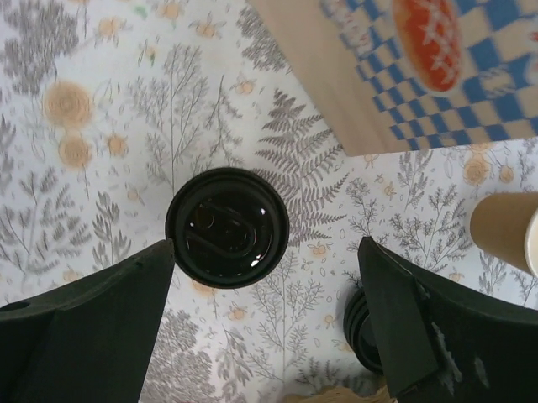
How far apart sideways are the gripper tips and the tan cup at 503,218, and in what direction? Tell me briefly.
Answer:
Probably 21.9 centimeters to the right.
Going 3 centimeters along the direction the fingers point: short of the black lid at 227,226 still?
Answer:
Yes.
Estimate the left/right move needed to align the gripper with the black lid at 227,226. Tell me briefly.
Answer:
2.7 centimeters to the left.
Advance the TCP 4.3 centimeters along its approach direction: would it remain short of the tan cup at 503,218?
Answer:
Yes.
